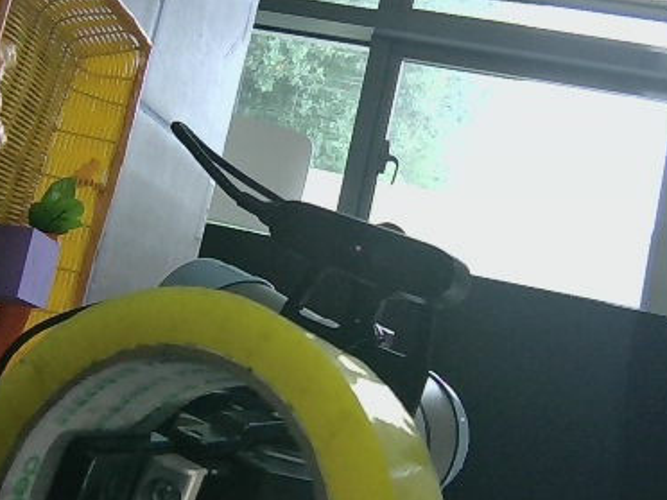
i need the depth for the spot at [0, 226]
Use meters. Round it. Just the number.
0.70
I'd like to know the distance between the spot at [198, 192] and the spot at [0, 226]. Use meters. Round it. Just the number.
0.64
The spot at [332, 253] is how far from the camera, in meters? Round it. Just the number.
0.35
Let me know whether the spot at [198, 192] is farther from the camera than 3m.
No.
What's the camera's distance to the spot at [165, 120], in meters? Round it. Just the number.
1.14
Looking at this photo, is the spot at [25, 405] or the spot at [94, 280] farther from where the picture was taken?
spot at [94, 280]
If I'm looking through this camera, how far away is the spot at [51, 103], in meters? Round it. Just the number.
0.81
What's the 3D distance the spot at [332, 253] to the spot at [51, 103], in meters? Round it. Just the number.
0.55
